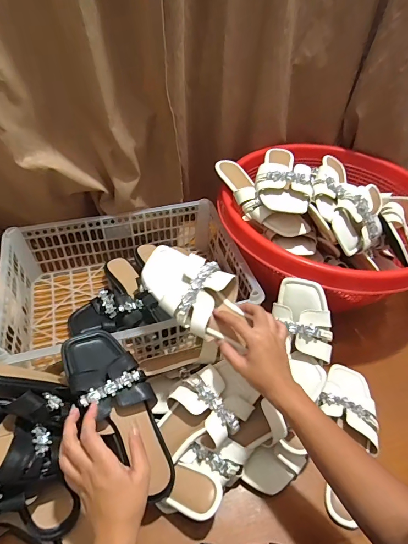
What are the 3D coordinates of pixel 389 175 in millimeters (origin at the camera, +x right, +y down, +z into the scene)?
(427, -223, 772)

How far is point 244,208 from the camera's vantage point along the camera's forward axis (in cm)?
61.3

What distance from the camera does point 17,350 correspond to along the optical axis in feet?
1.889

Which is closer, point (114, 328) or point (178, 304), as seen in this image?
point (178, 304)

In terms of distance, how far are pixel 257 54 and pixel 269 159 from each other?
0.636ft

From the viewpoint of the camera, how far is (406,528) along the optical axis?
328mm

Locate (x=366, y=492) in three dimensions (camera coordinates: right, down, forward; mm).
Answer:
(173, 234, 356)

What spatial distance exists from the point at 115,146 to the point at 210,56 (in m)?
0.252

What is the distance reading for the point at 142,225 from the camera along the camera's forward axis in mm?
767

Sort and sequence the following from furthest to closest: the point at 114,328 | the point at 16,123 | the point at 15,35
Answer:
the point at 114,328 → the point at 16,123 → the point at 15,35

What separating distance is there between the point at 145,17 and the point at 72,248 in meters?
0.464

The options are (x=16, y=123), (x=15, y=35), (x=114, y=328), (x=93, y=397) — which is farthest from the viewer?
(x=114, y=328)

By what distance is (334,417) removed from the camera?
1.833 feet

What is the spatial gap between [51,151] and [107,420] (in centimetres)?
47.0

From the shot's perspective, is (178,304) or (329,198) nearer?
(178,304)

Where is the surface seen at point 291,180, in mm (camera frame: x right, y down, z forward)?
(153, -160, 582)

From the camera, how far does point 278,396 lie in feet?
1.366

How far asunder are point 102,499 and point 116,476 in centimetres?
2.3

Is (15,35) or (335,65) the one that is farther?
(335,65)

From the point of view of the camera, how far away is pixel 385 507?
1.128ft

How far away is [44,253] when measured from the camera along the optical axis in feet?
2.435

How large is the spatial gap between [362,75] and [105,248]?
26.56 inches

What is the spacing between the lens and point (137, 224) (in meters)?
0.759
